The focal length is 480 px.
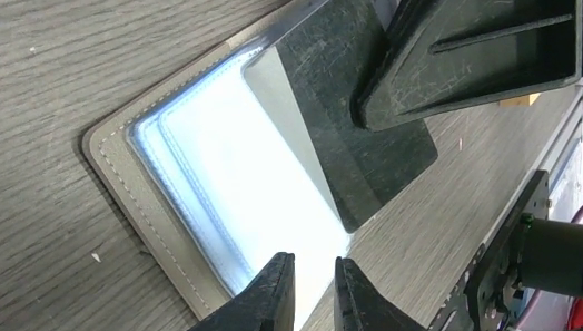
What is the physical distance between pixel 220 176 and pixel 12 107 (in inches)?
2.40

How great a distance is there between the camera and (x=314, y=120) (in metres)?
0.179

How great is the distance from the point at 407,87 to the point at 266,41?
5.4 cm

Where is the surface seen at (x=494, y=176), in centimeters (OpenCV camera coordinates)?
(16.3, 0.9, 37.6)

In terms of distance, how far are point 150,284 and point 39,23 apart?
75 millimetres

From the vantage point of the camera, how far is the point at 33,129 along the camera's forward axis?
11.8 centimetres

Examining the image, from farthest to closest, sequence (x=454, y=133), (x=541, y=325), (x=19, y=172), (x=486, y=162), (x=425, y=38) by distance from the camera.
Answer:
(x=541, y=325)
(x=486, y=162)
(x=454, y=133)
(x=425, y=38)
(x=19, y=172)

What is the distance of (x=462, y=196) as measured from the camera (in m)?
0.328

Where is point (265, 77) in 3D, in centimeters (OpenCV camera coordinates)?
(-0.8, -2.9, 16.5)

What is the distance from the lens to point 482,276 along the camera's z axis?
0.351 metres

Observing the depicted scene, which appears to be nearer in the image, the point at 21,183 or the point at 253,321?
the point at 253,321

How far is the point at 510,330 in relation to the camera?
0.417 metres

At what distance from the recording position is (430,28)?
0.563ft

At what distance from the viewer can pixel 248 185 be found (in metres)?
0.165

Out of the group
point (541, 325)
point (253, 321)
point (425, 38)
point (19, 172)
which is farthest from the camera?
point (541, 325)

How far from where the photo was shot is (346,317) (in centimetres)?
9.2

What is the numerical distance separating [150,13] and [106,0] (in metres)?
0.013

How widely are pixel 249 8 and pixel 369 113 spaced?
56 mm

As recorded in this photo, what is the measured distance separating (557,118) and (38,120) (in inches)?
21.37

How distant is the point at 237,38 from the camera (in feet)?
0.536

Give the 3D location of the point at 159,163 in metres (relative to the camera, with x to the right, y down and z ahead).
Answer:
(-0.037, 0.000, 0.141)

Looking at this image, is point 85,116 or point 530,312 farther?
point 530,312

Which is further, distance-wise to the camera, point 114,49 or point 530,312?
point 530,312
